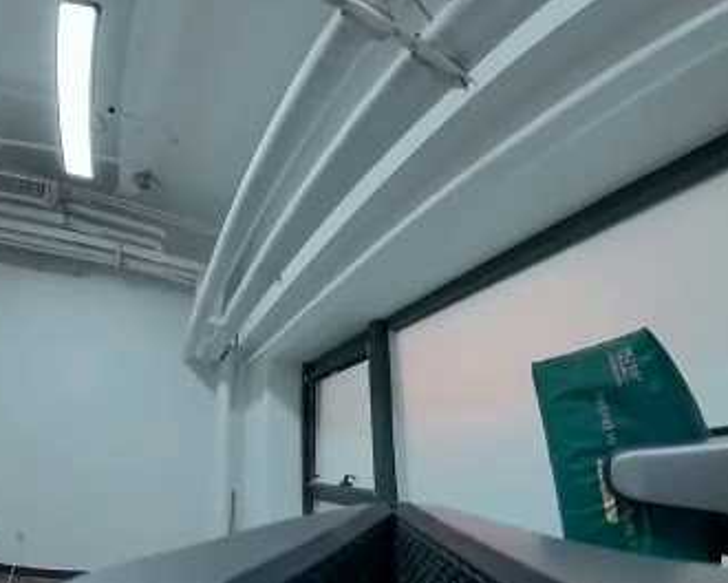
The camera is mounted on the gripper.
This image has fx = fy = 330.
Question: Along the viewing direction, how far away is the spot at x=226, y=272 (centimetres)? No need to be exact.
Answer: 165cm

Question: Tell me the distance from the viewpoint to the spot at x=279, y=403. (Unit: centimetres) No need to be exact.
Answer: 219cm

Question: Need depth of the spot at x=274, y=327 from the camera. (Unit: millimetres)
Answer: 2362mm

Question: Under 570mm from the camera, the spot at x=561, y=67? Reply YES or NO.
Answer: NO

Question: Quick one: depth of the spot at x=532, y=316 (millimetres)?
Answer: 1086mm

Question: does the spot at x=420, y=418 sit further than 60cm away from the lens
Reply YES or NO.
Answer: YES

